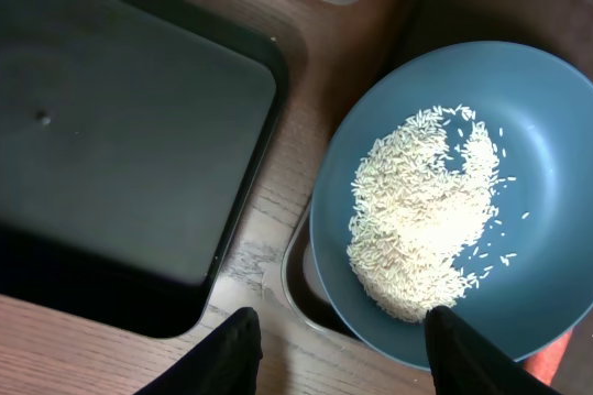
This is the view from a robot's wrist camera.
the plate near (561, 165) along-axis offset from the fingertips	157 mm
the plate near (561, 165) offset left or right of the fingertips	Right: 149 mm
